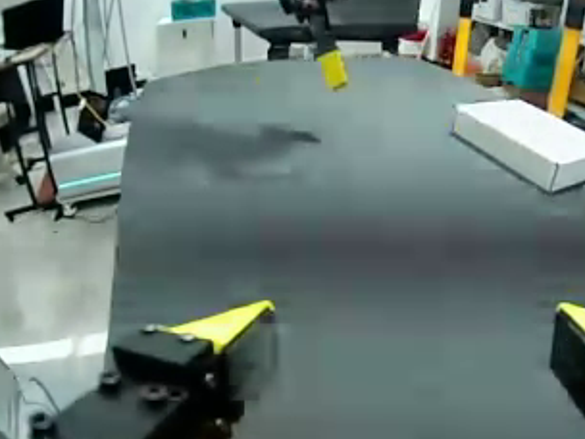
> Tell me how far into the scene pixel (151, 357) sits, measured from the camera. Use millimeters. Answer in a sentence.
Pixel (151, 357) is at a depth of 78 mm.
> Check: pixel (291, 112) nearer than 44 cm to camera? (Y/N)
N.
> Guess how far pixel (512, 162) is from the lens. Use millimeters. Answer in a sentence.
The distance between the lens and pixel (512, 162) is 452 mm.
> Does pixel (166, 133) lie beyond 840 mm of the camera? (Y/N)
N.
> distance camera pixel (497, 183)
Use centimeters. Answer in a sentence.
Pixel (497, 183) has a depth from the camera of 44 cm.
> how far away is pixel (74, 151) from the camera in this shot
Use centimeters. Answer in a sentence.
The depth of pixel (74, 151) is 162 cm.
